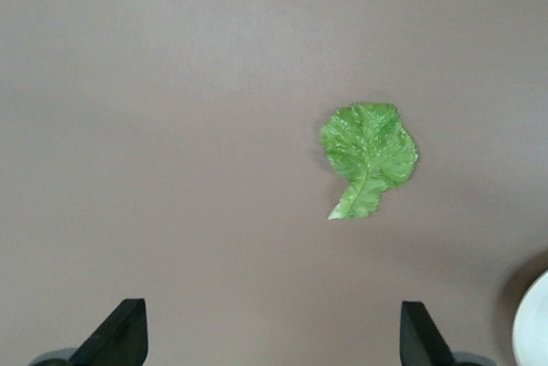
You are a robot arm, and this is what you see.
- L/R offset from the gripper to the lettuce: right 10.1 centimetres
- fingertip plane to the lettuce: 41.1 centimetres
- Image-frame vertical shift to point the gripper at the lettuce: up
